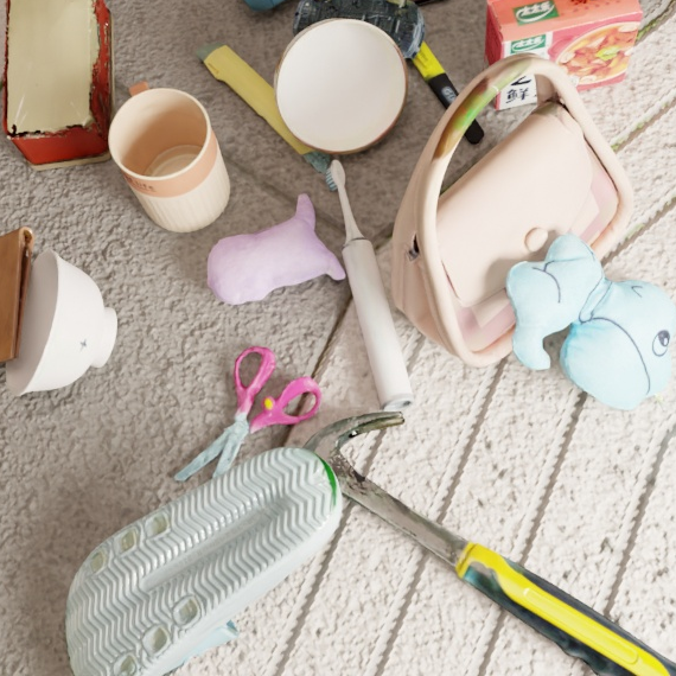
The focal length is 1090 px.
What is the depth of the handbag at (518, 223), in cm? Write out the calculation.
Endpoints: (589, 114), (397, 310)
True size ≈ 19.6 cm
Apparent size = √((589 − 397)² + (310 − 114)²) = 274 px
Depth = focal length × true size ÷ apparent size = 1090 × 19.6 ÷ 274 = 78.0 cm
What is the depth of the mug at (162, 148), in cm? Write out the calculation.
Endpoints: (133, 86), (214, 221)
True size ≈ 13.2 cm
Apparent size = √((214 − 133)² + (221 − 86)²) = 157 px
Depth = focal length × true size ÷ apparent size = 1090 × 13.2 ÷ 157 = 91.6 cm
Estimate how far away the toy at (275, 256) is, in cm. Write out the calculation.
Endpoints: (210, 289), (318, 237)
True size ≈ 9.9 cm
Apparent size = √((318 − 210)² + (289 − 237)²) = 120 px
Depth = focal length × true size ÷ apparent size = 1090 × 9.9 ÷ 120 = 89.9 cm
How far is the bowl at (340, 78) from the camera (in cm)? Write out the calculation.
Endpoints: (340, 18), (340, 155)
True size ≈ 11.7 cm
Apparent size = 155 − 18 = 137 px
Depth = focal length × true size ÷ apparent size = 1090 × 11.7 ÷ 137 = 93.1 cm
